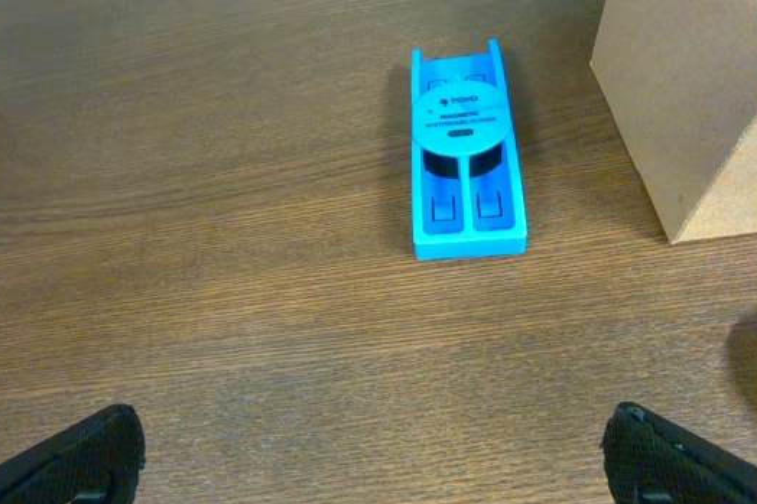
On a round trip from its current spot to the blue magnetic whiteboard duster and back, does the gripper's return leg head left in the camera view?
yes
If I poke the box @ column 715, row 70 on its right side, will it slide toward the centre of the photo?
yes
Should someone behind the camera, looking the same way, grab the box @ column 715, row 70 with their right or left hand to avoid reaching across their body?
right
